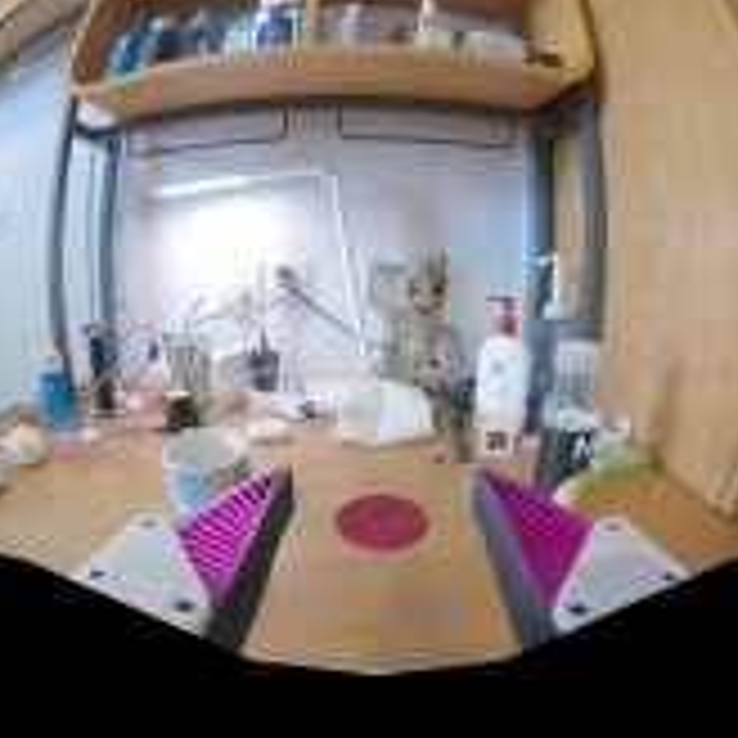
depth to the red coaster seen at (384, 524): 369 millimetres.
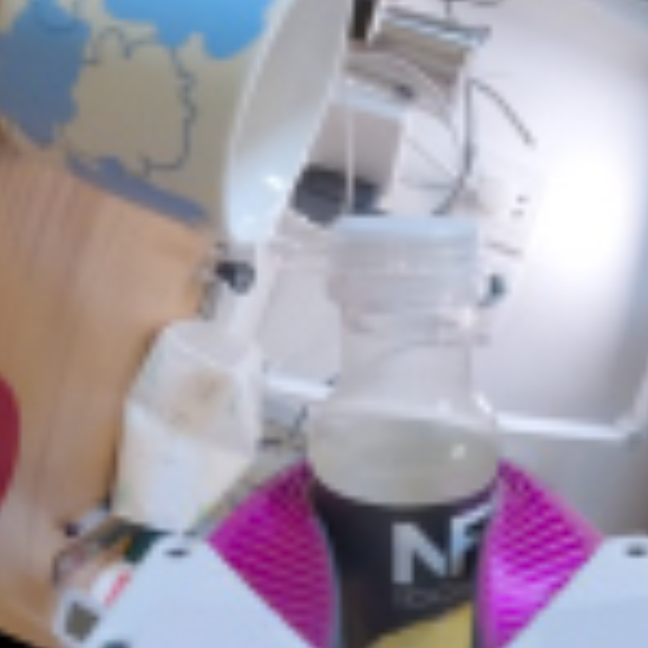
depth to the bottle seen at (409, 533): 111 millimetres.
